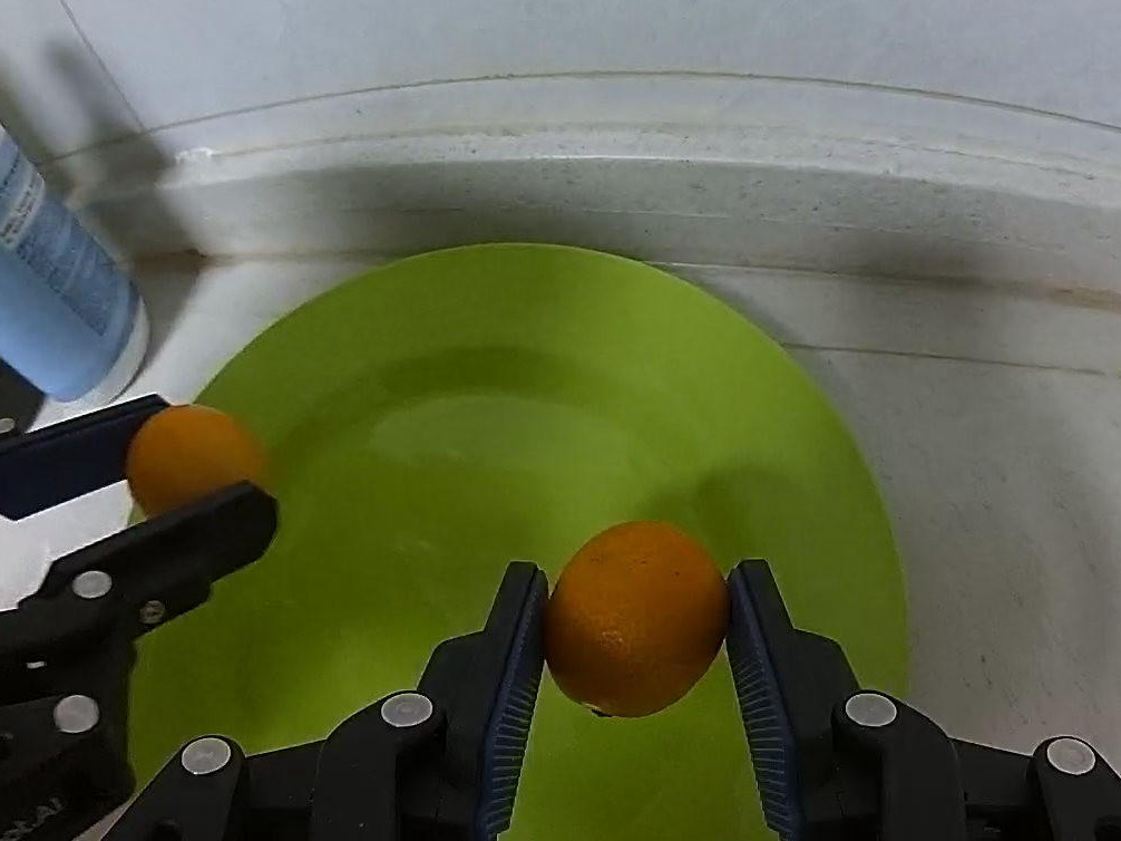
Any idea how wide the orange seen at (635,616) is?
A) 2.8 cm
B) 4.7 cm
A

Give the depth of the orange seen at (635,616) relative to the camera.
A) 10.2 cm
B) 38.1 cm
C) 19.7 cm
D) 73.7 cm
A

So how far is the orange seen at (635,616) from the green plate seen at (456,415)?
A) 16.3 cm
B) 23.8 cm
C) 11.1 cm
C

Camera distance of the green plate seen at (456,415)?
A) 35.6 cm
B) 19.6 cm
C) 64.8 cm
B

